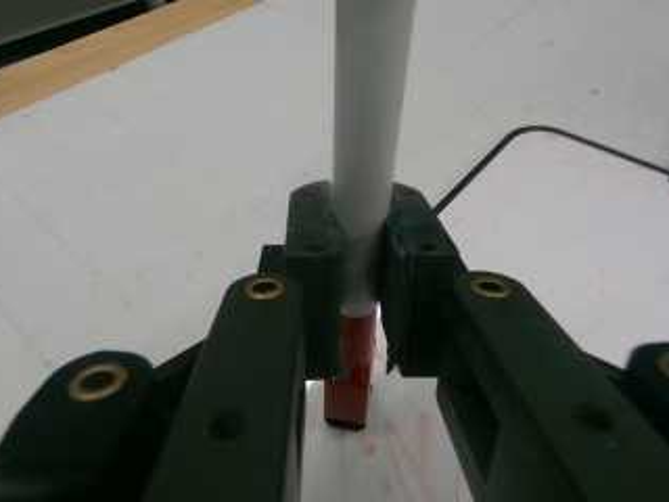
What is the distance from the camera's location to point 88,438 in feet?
0.165

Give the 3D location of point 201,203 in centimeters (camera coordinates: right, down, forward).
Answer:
(-5.5, -2.0, 18.9)

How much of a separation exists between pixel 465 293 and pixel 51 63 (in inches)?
13.58

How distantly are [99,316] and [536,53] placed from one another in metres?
0.273

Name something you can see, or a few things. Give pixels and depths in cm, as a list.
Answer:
- marker (366,157): 8.6 cm

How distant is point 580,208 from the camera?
180 millimetres

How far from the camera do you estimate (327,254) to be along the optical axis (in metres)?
0.080

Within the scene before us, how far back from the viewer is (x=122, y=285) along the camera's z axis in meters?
0.162

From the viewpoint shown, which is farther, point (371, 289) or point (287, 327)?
point (371, 289)

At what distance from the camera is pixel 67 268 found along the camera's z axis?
167 millimetres

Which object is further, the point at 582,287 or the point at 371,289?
the point at 582,287

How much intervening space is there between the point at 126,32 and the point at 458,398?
0.357m

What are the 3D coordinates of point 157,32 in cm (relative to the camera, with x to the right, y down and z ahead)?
(-12.6, -15.6, 32.1)

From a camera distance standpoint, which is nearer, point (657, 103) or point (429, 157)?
point (429, 157)

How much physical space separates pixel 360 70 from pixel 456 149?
0.476ft

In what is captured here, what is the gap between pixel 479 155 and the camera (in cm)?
20.8

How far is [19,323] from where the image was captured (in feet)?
0.497

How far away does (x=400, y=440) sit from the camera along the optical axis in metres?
0.123
